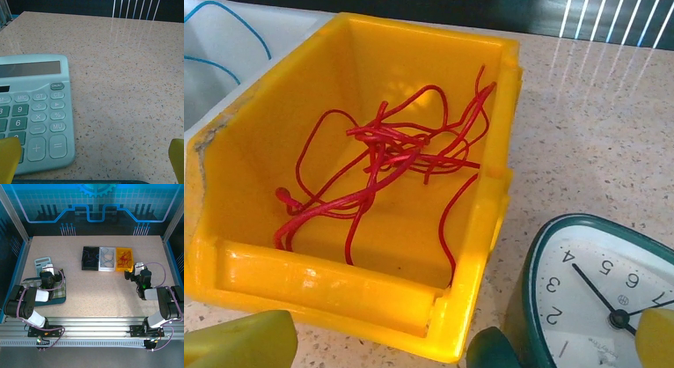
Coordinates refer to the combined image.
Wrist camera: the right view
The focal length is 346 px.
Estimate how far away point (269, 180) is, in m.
0.165
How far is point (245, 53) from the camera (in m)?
0.233
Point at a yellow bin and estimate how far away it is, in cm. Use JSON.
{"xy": [310, 280], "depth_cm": 13.8}
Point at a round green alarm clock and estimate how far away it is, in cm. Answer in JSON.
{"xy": [608, 303], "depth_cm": 13.5}
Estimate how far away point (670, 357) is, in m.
0.080
